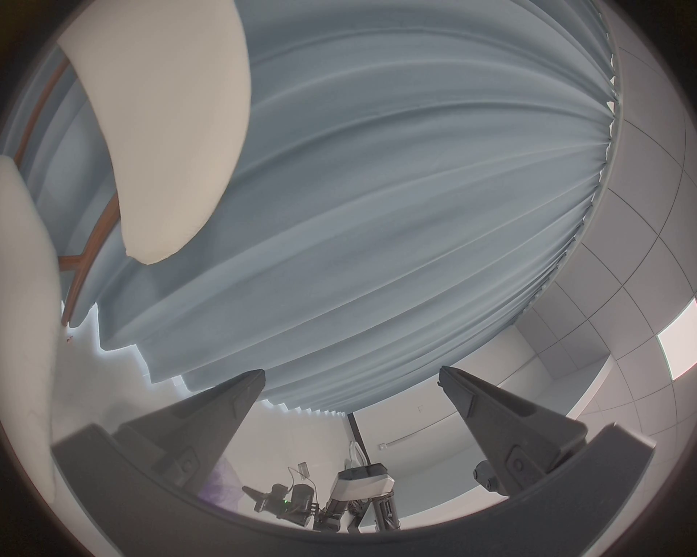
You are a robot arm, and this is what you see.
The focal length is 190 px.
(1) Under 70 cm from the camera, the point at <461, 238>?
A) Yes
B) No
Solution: A
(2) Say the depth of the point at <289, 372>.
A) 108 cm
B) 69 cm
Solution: B
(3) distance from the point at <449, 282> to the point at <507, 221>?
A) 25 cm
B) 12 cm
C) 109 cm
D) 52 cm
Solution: A
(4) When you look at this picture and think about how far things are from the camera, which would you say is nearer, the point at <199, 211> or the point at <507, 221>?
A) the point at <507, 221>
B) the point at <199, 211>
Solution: B
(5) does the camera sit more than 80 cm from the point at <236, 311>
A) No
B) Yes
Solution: A
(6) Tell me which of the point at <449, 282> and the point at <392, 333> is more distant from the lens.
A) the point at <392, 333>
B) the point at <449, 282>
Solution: A
